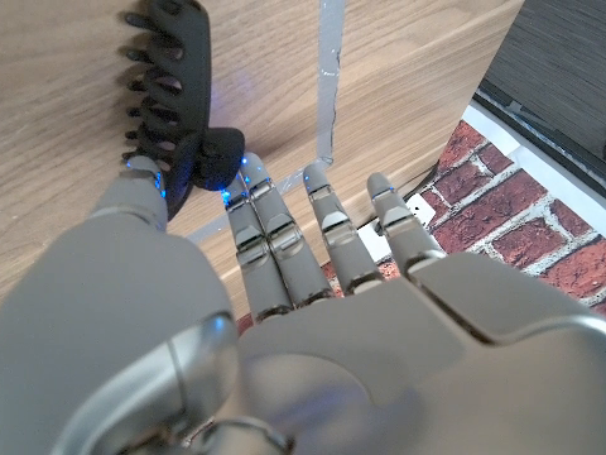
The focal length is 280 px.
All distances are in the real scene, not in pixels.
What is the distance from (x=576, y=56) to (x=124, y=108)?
65.56 inches

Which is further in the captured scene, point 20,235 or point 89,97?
point 20,235

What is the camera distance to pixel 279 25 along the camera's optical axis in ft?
0.53

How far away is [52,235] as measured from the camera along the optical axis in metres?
0.17

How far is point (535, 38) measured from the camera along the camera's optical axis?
129.5 centimetres

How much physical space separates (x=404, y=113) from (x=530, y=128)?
160.4cm

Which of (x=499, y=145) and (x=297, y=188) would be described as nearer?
(x=297, y=188)

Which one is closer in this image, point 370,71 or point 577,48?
point 370,71

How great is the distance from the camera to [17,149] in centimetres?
12.7

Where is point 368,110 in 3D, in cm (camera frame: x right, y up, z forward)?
(5.8, 9.8, 26.4)

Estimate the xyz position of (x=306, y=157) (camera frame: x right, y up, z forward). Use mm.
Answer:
(2, 59, 261)

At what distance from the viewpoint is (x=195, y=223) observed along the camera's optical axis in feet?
0.78

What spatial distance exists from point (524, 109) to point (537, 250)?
1.34 m

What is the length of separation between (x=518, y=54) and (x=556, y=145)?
425 mm

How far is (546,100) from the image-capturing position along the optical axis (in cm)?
137.9

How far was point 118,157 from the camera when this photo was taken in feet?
0.52

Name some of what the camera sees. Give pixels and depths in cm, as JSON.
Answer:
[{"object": "hair clip", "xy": [176, 120], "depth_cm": 12.7}]

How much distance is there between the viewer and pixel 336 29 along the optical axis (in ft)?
0.61
